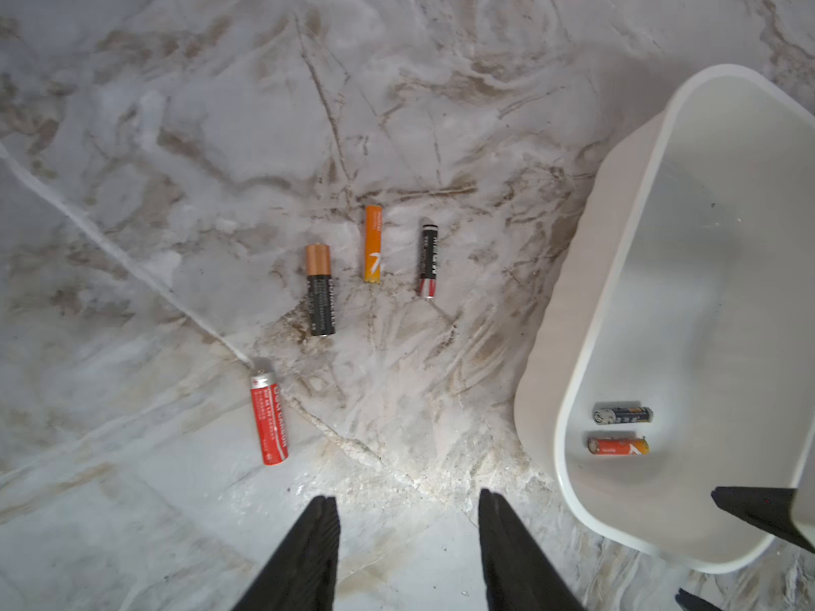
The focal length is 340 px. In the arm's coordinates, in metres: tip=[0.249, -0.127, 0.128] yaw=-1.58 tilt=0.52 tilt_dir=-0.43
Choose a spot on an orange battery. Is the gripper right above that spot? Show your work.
Orange battery: pixel (373, 211)
Where the gripper would land: (365, 406)
Error right in the image ≈ 0.003 m
Error up in the image ≈ 0.109 m
Image right, in the arm's axes = (cos(yaw), sin(yaw)) = (cos(-1.58), sin(-1.58)) = (-0.009, -1.000)
Image up, in the arm's axes = (-sin(yaw), cos(yaw)) = (1.000, -0.009)
Move = error right × image right + error up × image up = 0.003 × (-0.009, -1.000) + 0.109 × (1.000, -0.009) = (0.109, -0.004) m
New position = tip + move = (0.249, -0.127) + (0.109, -0.004) = (0.358, -0.131) m
Distance to move = √(0.109² + (-0.004)²) = 0.109 m
Lined up (within 0.02 m)? 0.109 ≥ 0.02, so no
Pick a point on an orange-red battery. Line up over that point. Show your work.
Orange-red battery: pixel (601, 446)
Where the gripper would land: (365, 406)
Error right in the image ≈ 0.162 m
Error up in the image ≈ -0.033 m
Image right, in the arm's axes = (cos(yaw), sin(yaw)) = (cos(-1.58), sin(-1.58)) = (-0.009, -1.000)
Image up, in the arm's axes = (-sin(yaw), cos(yaw)) = (1.000, -0.009)
Move = error right × image right + error up × image up = 0.162 × (-0.009, -1.000) + (-0.033) × (1.000, -0.009) = (-0.034, -0.162) m
New position = tip + move = (0.249, -0.127) + (-0.034, -0.162) = (0.215, -0.289) m
Distance to move = √((-0.034)² + (-0.162)²) = 0.166 m
Already lined up (within 0.02 m)? 0.166 ≥ 0.02, so no
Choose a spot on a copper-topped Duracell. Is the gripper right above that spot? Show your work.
Copper-topped Duracell: pixel (319, 252)
Where the gripper would land: (365, 406)
Error right in the image ≈ -0.028 m
Error up in the image ≈ 0.086 m
Image right, in the arm's axes = (cos(yaw), sin(yaw)) = (cos(-1.58), sin(-1.58)) = (-0.009, -1.000)
Image up, in the arm's axes = (-sin(yaw), cos(yaw)) = (1.000, -0.009)
Move = error right × image right + error up × image up = -0.028 × (-0.009, -1.000) + 0.086 × (1.000, -0.009) = (0.086, 0.027) m
New position = tip + move = (0.249, -0.127) + (0.086, 0.027) = (0.335, -0.100) m
Distance to move = √(0.086² + 0.027²) = 0.090 m
Lined up (within 0.02 m)? 0.090 ≥ 0.02, so no
